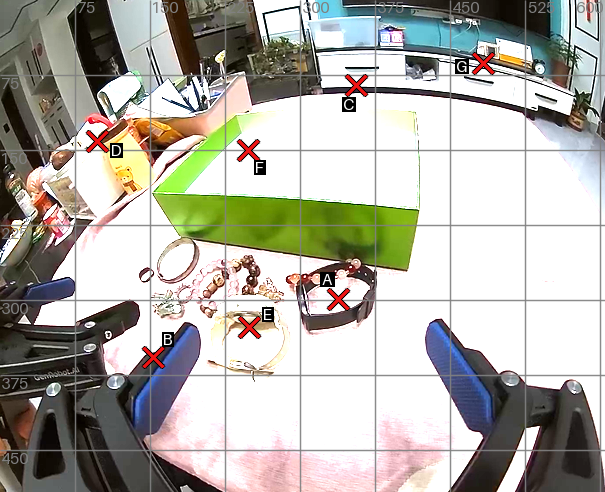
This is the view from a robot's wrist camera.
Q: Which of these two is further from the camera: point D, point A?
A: It would be point D.
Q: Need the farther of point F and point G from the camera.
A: The farther one is point G.
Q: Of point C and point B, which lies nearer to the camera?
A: Point B is in front.
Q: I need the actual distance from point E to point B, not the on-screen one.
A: Around 14.9 cm.
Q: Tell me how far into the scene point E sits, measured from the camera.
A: Its depth is about 22.4 cm.
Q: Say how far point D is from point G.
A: About 206.6 cm, straight-line.
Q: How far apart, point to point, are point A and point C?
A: Just about 185.1 cm.
